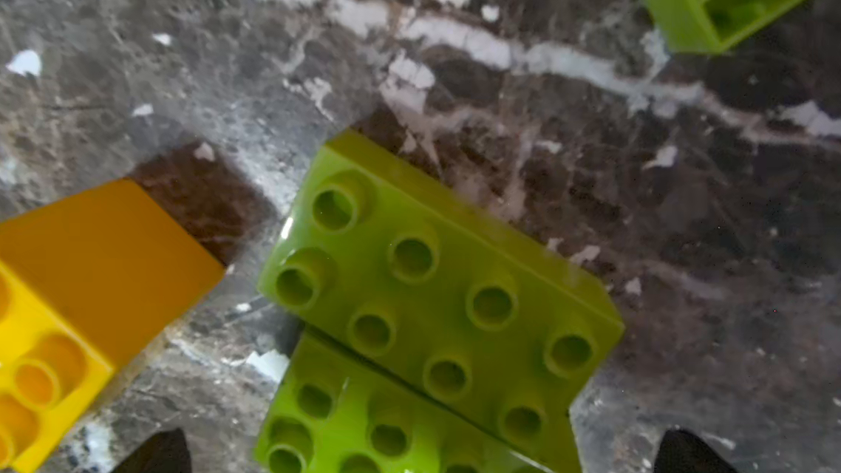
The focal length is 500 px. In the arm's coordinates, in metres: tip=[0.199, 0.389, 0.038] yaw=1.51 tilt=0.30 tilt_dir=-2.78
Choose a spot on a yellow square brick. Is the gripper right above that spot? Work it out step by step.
Yellow square brick: pixel (38, 322)
Where the gripper would land: (422, 438)
Error right in the picture ~ -0.062 m
Error up in the picture ~ 0.028 m
Picture right, in the arm's axes = (cos(yaw), sin(yaw)) = (cos(1.51), sin(1.51)) = (0.061, 0.998)
Picture up, in the arm's axes = (-sin(yaw), cos(yaw)) = (-0.998, 0.061)
Move = error right * picture right + error up * picture up = -0.062 * (0.061, 0.998) + 0.028 * (-0.998, 0.061) = (-0.032, -0.060) m
New position = tip + move = (0.199, 0.389) + (-0.032, -0.060) = (0.167, 0.329) m
Distance to move = sqrt((-0.032)**2 + (-0.060)**2) = 0.068 m
Lined up (within 0.02 m)? 0.068 >= 0.02, so no
